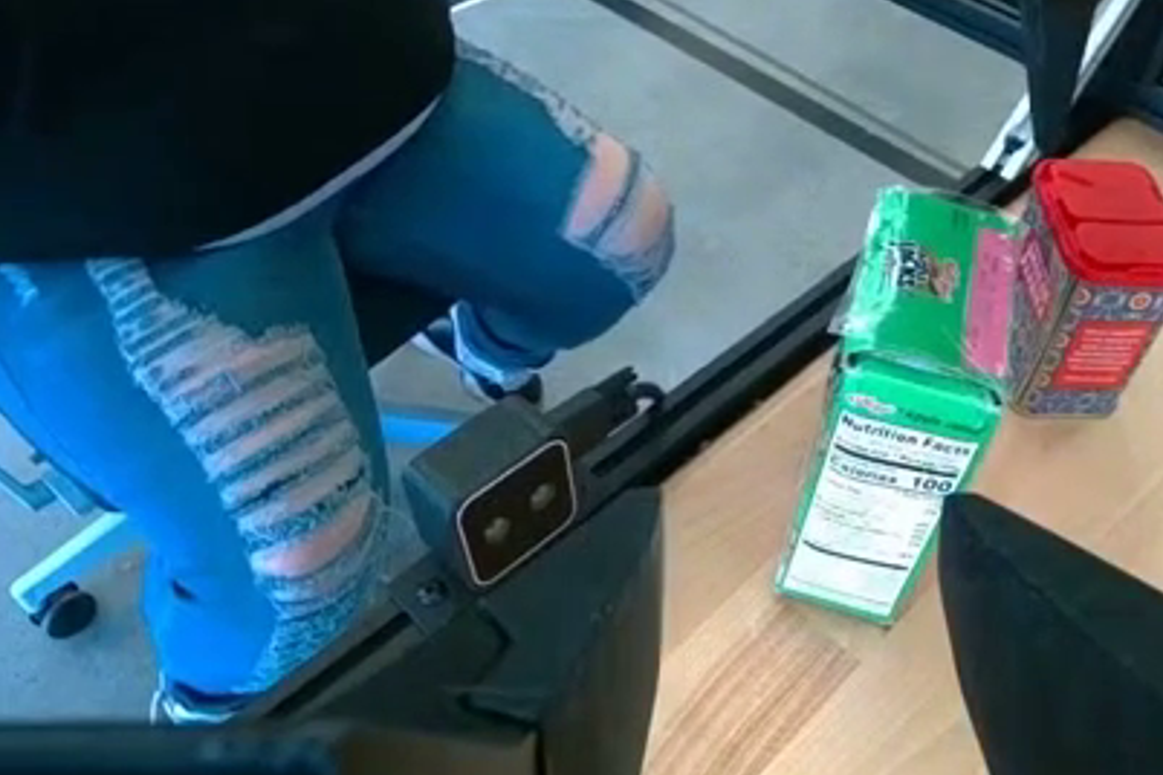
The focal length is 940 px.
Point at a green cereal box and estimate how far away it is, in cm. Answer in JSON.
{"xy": [918, 374], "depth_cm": 22.9}
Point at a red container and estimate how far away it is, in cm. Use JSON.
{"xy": [1106, 253], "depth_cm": 32.8}
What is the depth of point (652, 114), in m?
1.91
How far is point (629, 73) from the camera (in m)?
2.00
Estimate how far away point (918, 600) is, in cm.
32.5
